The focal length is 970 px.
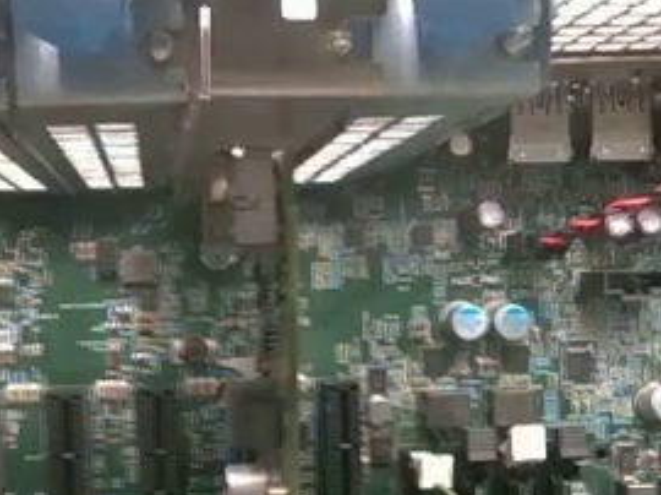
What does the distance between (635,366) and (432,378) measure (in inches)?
1.89

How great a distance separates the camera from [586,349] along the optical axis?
0.233 meters

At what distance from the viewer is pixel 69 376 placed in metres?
0.212

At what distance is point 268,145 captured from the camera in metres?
0.149

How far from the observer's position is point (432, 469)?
20.6 centimetres

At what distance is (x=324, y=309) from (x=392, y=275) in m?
0.018

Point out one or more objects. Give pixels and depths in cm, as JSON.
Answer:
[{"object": "green motherboard", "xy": [121, 309], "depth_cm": 21.5}]

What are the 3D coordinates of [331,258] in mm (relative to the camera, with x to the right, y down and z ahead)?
(0, 3, 223)

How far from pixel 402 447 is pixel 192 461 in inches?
1.92

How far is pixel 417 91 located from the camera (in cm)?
11.6

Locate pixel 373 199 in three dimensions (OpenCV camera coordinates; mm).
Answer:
(9, -11, 226)

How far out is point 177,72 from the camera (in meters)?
0.111

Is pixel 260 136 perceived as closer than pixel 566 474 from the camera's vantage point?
Yes

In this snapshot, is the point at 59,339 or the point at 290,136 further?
the point at 59,339

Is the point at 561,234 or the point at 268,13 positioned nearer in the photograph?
the point at 268,13

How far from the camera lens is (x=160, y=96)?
11.1 centimetres

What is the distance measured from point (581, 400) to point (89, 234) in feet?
0.394

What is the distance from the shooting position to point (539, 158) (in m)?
0.218
